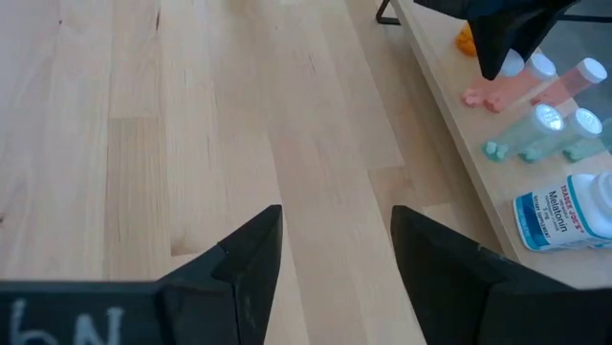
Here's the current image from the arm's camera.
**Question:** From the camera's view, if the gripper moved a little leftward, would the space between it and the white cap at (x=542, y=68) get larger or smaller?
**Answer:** larger

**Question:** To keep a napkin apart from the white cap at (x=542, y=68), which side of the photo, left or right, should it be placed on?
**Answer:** left

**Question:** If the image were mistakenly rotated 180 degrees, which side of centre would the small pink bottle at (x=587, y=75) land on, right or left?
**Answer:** left

